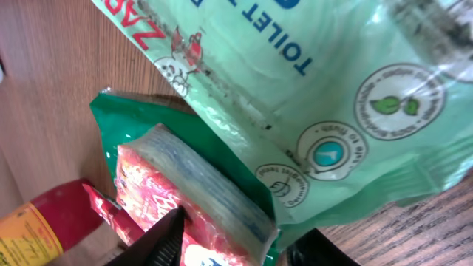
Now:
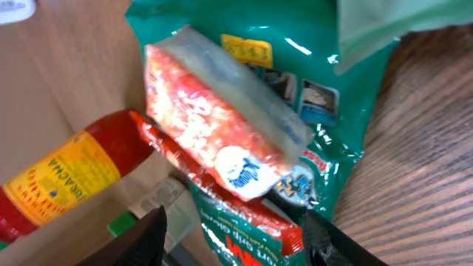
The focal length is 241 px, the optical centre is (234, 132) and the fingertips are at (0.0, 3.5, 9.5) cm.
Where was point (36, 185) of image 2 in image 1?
out of view
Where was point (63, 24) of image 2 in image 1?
[30, 96]
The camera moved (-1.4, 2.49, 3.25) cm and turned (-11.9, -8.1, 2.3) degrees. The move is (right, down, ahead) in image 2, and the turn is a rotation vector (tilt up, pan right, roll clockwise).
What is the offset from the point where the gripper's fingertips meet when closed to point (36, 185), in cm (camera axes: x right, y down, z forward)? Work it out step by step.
In image 1: out of view, so can't triangulate
Estimated depth ≈ 18.7 cm
Right of the camera ≈ -15.6 cm
Down from the camera ≈ 4.2 cm
From the fingertips = (right, down, depth) - fingertips = (-15.6, 4.2, 18.7) - (0.0, 3.5, 9.5) = (-15.6, 0.7, 9.2) cm
Between the fingers? no
